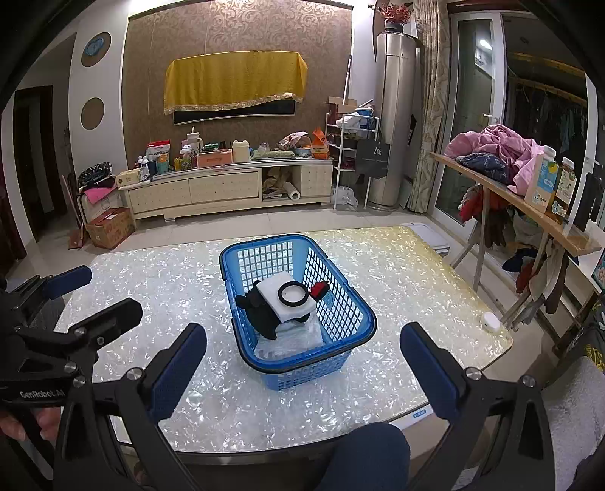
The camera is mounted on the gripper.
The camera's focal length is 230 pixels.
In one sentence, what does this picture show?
It shows a blue basket of small items on a table in a cluttered living room, with gripper arms reaching in from both sides.

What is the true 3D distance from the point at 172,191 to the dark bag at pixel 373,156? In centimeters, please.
175

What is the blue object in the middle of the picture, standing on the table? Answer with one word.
Basket

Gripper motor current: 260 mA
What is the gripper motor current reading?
The gripper motor current is 260 mA.

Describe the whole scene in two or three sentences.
A living room is seen from a low viewpoint, with black gripper arms with dark blue pads at the left and right edges. In the middle, a table with a shiny, pale covering holds a blue plastic basket with a few black, white and red items inside. Behind it are a long cabinet covered in clutter, a yellow cloth hanging on a patterned wall, and a wooden shelf or board piled with clothes and bottles on the right.

